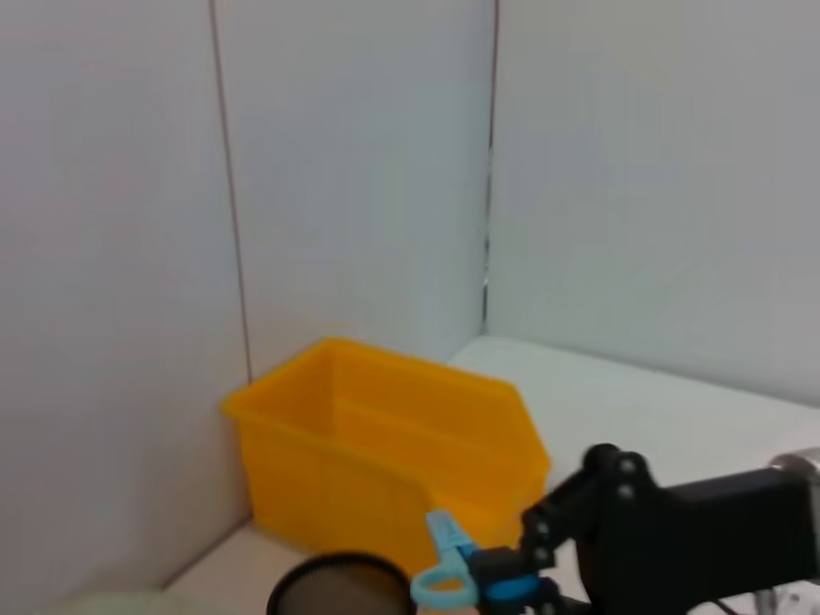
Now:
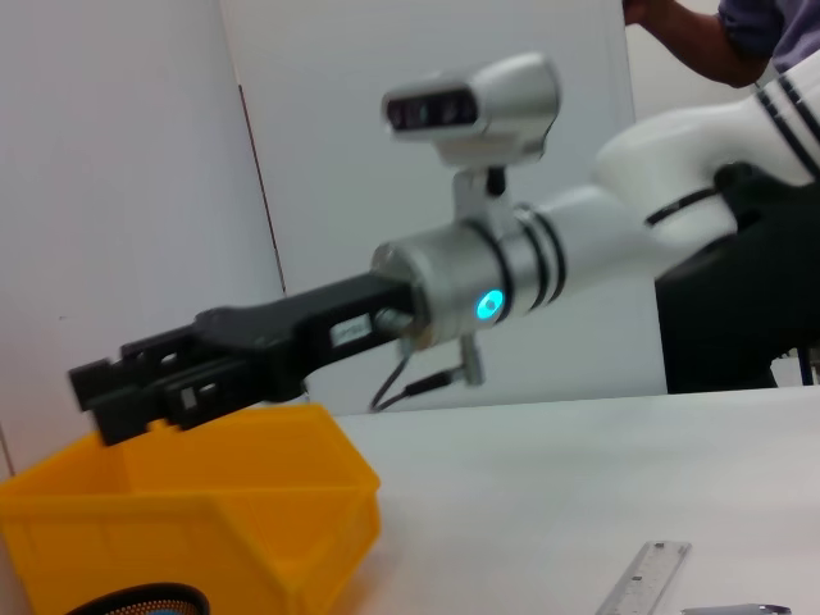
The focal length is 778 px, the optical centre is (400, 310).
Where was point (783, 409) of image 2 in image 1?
out of view
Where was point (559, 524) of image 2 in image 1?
hidden
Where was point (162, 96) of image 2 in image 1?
[420, 25]
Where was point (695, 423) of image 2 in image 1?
out of view
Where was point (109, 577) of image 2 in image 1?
[317, 495]
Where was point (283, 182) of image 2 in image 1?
[511, 111]
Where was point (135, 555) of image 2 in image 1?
[343, 490]
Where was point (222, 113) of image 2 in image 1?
[469, 35]
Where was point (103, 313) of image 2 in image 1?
[335, 243]
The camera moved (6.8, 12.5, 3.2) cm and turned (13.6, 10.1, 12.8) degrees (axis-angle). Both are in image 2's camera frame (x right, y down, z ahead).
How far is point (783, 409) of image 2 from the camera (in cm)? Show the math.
Same point in image 1: out of view, so can't triangulate
Depth ≈ 69.6 cm
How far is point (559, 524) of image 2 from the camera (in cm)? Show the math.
Same point in image 1: hidden, so can't triangulate
Depth ≈ 57.3 cm
